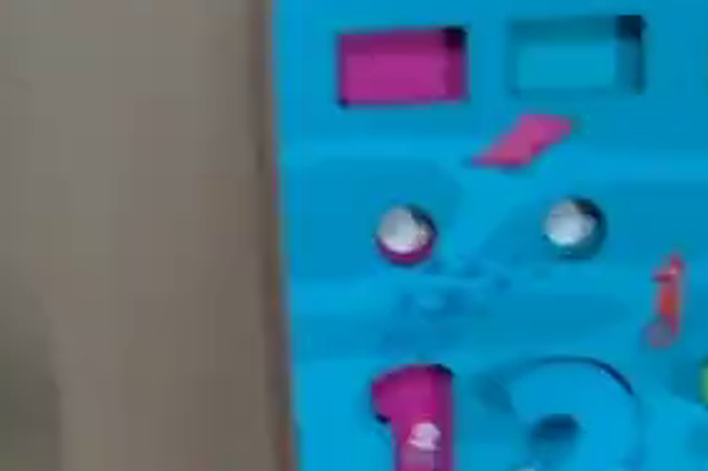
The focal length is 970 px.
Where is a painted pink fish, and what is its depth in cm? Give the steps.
Position in the image: (534, 133)
Endpoints: (488, 166), (558, 118)
Apparent span = √((558 - 488)² + (166 - 118)²) = 85 px
Real span ≈ 1.6 cm
Depth = focal length × real span / apparent span = 970 × 1.6 / 85 = 18.3 cm
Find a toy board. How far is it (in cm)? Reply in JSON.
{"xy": [679, 228], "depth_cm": 18.7}
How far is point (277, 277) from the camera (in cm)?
20.2
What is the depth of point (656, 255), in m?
0.189
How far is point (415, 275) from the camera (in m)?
0.194
